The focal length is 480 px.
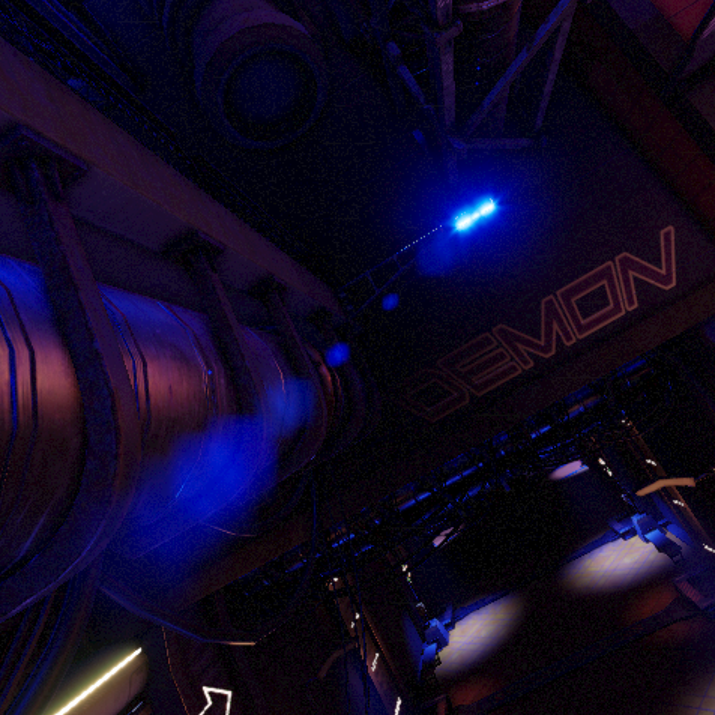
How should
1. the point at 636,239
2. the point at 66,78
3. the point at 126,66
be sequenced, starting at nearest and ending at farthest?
1. the point at 636,239
2. the point at 66,78
3. the point at 126,66

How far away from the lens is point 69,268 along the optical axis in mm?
2222

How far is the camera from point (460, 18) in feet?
18.8

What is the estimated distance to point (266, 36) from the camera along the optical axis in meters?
8.23

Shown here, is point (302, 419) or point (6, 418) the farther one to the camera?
point (302, 419)

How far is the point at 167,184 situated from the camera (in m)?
3.55

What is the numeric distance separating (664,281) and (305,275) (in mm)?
6690

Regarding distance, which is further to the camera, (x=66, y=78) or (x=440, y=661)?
(x=440, y=661)

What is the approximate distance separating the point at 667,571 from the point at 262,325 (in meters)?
21.3

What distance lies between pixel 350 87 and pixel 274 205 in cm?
333

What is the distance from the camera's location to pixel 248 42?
8.18 metres

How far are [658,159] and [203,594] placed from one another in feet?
40.3

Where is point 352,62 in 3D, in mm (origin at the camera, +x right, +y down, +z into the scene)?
(-113, -7104, 11032)

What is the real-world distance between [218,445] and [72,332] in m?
1.53

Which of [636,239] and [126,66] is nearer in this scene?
[636,239]

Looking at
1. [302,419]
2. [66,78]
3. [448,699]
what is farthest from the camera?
[448,699]

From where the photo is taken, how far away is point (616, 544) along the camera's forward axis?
80.6ft

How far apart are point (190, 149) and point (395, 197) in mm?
5594

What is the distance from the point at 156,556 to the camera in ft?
34.7

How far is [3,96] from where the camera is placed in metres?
2.15

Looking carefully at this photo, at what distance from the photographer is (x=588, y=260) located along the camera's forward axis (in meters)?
9.08

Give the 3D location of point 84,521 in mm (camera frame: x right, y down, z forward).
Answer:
(-1143, 681, 2106)

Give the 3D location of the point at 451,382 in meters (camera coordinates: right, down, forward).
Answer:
(1.86, 0.45, 9.46)
